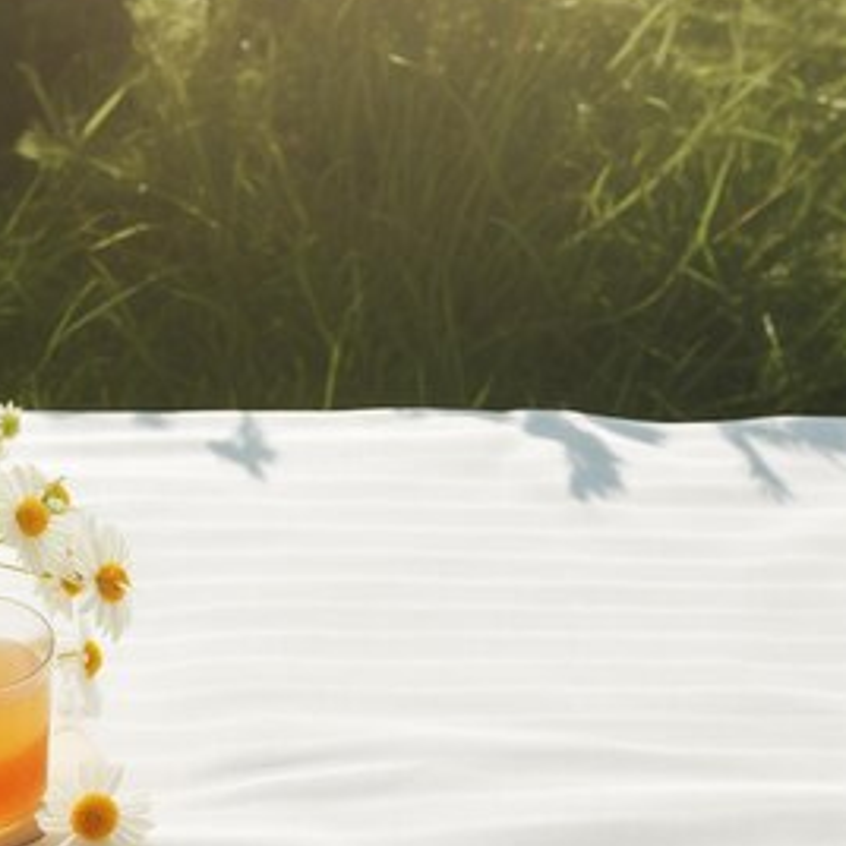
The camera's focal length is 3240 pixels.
Query: Length of the daisy flower at pixel column 99, row 572 (longest side)?
Result: About 0.05 m.
